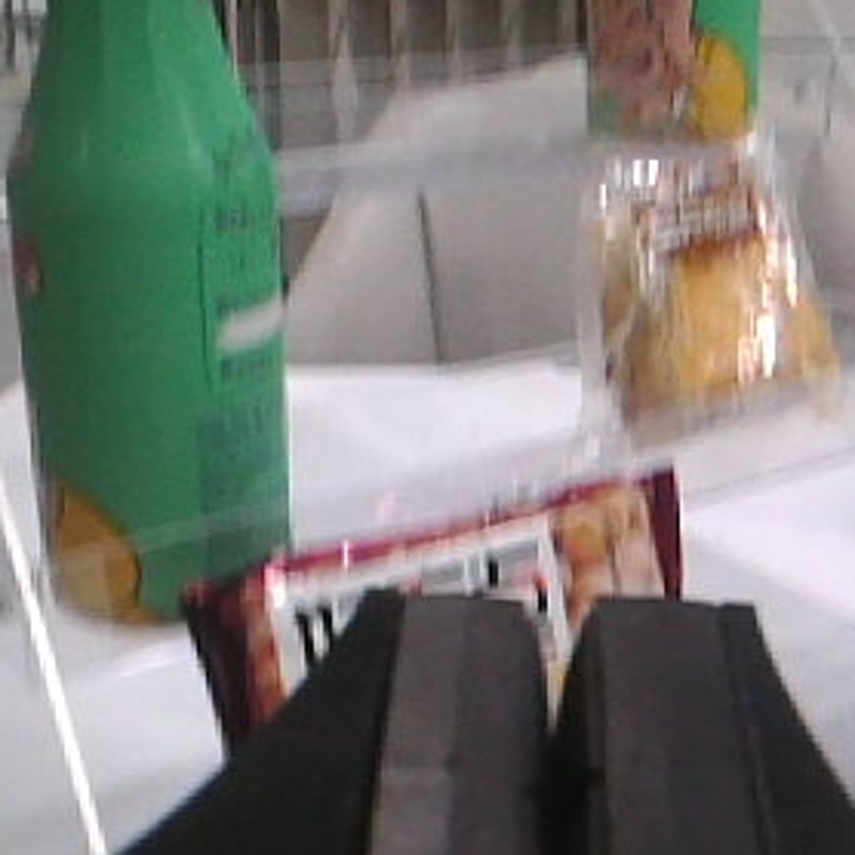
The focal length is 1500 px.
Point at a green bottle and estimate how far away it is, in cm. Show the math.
Location: (143, 176)
Endpoints: (9, 201), (273, 179)
Size in the image = sqrt((273 - 9)^2 + (201 - 179)^2) = 265 px
Actual size: about 6.2 cm
Depth = focal length * actual size / size in the image = 1500 * 6.2 / 265 = 35.1 cm
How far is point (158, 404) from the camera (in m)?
0.370
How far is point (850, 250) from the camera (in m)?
1.052
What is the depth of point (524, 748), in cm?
9.5
